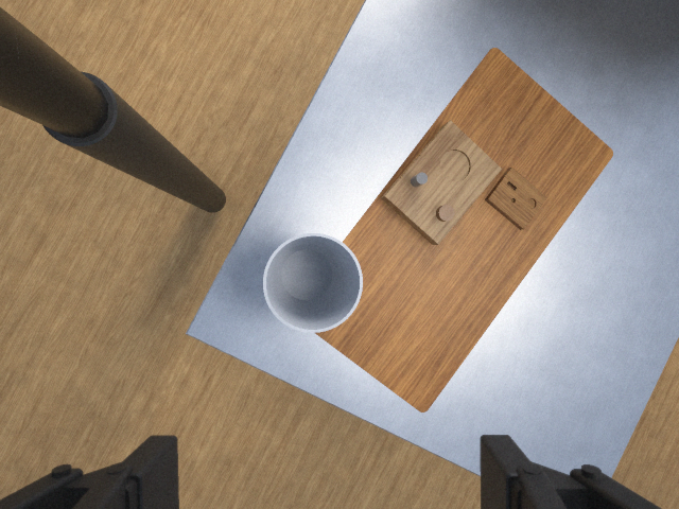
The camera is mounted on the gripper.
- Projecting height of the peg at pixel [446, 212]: 0.5 inches
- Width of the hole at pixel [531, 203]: 0.6 inches
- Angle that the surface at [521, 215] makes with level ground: 0°
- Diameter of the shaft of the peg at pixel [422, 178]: 0.6 inches
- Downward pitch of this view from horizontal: 83°
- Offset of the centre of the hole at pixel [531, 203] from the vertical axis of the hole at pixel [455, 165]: 4.9 inches
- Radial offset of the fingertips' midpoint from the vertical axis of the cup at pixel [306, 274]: 1.6 inches
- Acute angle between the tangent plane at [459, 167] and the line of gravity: 90°
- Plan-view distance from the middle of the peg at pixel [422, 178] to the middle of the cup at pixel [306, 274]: 7.3 inches
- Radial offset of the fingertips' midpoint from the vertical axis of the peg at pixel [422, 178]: 8.8 inches
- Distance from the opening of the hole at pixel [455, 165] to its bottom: 0.2 inches
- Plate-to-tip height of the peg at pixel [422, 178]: 1.0 inches
